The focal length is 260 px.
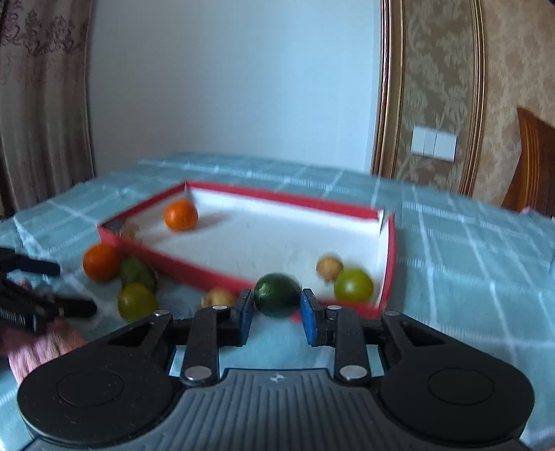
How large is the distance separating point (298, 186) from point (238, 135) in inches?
20.38

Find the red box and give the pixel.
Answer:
(386, 264)

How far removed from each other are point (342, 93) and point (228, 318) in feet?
2.911

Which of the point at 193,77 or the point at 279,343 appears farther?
the point at 193,77

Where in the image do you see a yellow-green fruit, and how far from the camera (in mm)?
[353, 286], 200 mm

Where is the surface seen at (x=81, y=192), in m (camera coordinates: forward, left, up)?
(0.464, 0.434, 0.077)

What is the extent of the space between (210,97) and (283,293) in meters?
0.925

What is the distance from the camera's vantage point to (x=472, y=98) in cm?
64.1

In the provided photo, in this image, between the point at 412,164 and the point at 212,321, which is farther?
the point at 412,164

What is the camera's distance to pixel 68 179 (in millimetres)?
897

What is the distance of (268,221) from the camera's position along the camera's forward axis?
353mm

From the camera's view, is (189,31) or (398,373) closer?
(398,373)

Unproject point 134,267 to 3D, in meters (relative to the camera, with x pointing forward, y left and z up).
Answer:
(0.206, 0.126, -0.036)

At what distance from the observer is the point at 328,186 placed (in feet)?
1.692

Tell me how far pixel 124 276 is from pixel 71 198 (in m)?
0.395

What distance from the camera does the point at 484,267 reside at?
0.267 m

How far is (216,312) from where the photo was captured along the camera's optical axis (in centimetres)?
9.1

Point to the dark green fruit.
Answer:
(276,295)

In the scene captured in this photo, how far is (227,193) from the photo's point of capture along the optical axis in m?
0.392

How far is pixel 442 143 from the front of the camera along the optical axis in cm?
73.1
